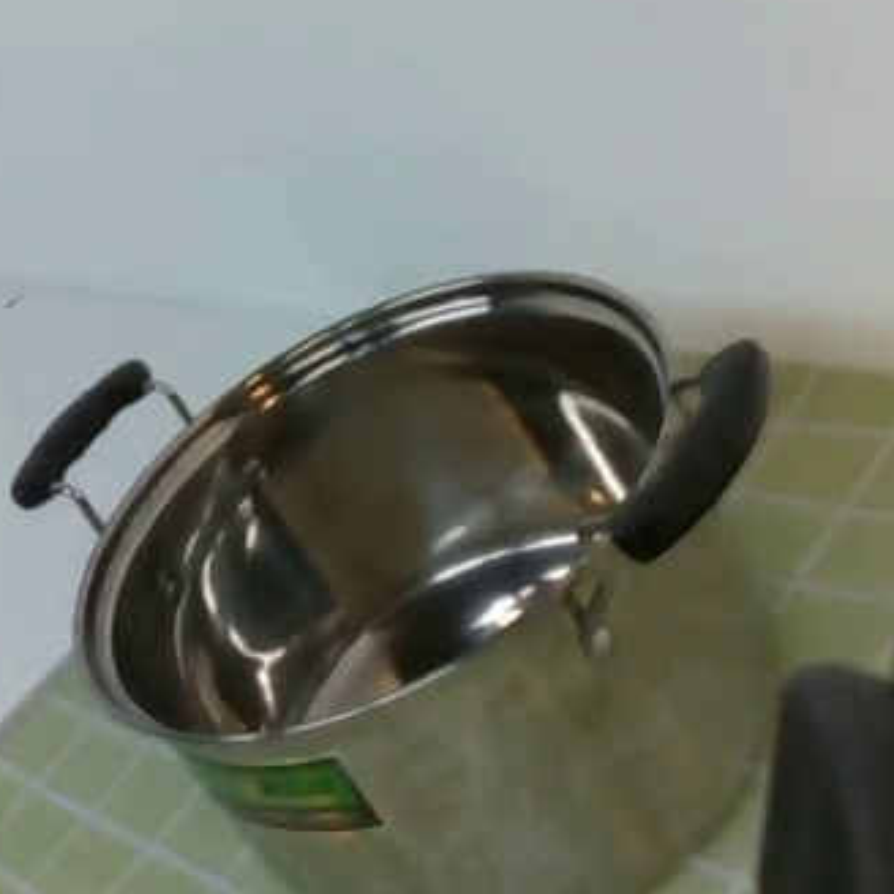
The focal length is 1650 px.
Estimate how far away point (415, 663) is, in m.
0.669
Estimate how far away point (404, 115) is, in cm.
82.3
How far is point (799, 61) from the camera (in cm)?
63.7
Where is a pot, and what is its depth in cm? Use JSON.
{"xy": [423, 600], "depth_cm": 68.6}
